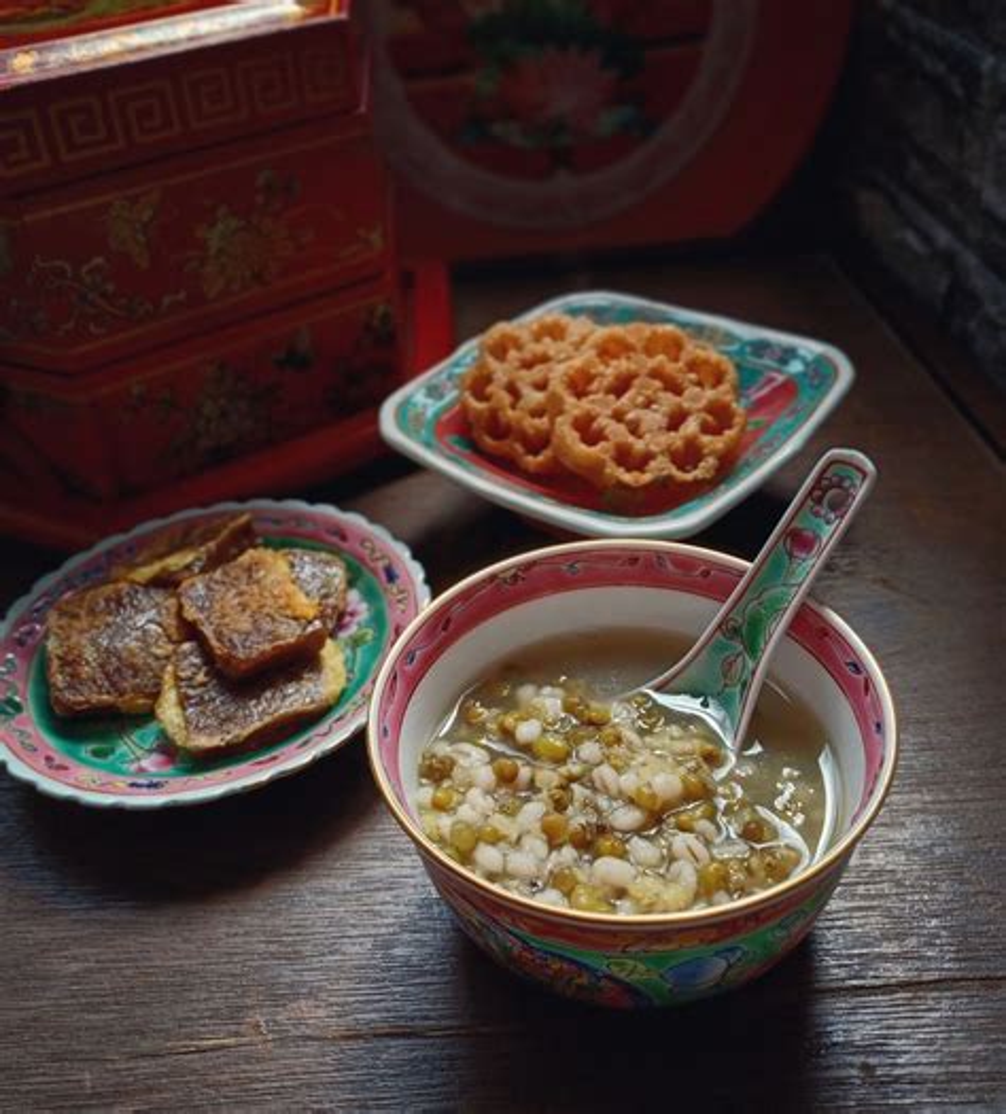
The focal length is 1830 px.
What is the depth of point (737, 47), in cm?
67.4
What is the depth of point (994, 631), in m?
0.520
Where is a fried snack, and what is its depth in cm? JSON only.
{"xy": [646, 410], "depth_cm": 55.5}
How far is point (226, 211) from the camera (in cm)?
55.5
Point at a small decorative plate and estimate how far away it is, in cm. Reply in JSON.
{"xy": [571, 503], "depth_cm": 54.4}
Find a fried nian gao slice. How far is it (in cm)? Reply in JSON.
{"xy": [243, 703], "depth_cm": 49.4}
